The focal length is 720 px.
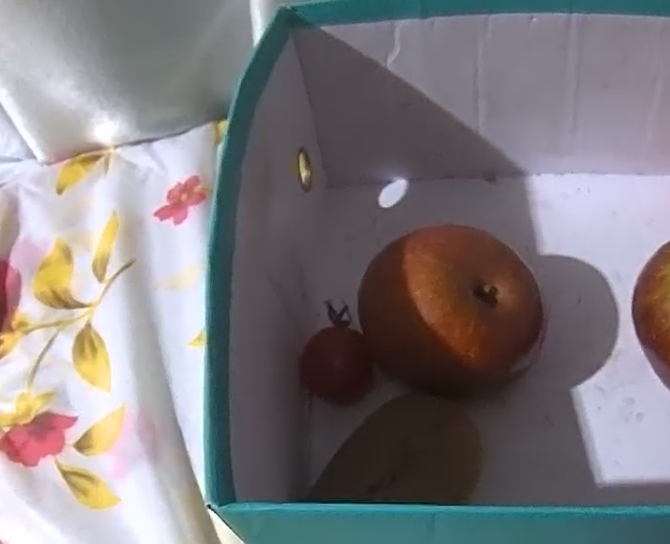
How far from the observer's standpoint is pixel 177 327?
31.7 centimetres

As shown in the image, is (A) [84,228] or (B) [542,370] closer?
(B) [542,370]

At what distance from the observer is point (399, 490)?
22.0 centimetres

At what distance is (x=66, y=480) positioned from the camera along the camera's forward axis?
278 mm

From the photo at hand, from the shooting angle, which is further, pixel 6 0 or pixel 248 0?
pixel 248 0

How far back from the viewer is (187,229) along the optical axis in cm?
35.3

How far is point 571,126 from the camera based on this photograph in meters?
0.315

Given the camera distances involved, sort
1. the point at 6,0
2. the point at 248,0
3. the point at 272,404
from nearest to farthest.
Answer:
the point at 272,404 → the point at 6,0 → the point at 248,0

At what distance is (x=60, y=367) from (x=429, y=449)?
0.596 feet

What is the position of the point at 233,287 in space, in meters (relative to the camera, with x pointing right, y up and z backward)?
(-0.029, -0.004, -0.205)

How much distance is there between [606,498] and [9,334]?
11.21 inches

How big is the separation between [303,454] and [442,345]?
67mm

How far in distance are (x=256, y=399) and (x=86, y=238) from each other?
198 millimetres

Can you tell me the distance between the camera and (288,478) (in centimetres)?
23.2

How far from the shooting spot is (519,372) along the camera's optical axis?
0.250m

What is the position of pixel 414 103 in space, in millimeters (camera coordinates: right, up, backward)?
(34, 75, -310)

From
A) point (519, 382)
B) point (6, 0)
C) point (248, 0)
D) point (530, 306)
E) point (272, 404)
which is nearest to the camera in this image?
point (272, 404)

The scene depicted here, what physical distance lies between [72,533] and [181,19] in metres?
0.248

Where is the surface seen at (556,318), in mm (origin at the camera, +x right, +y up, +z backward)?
(92, -17, -291)

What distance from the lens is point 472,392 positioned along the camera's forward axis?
0.246m

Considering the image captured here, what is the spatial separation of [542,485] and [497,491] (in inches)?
0.67

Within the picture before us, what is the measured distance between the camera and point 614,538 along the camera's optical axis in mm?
153
